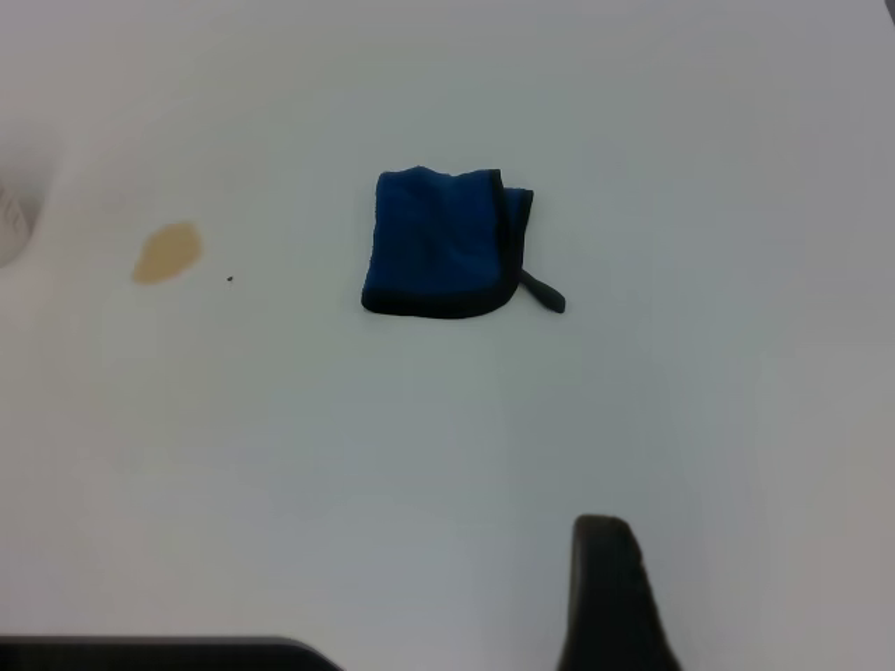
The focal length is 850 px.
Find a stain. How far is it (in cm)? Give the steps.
Location: (172, 248)
Edges: (133, 270), (199, 237)
Size in the image = √((199 − 133)² + (270 − 237)²) = 74 px
Physical size ≈ 5.1 cm
Distance from the camera = focal length × physical size / size in the image = 850 × 5.1 / 74 = 58.6 cm
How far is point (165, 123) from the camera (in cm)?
68.7
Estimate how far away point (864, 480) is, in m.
0.493
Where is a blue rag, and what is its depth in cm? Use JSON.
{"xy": [449, 236], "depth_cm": 59.1}
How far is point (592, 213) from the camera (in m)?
0.613
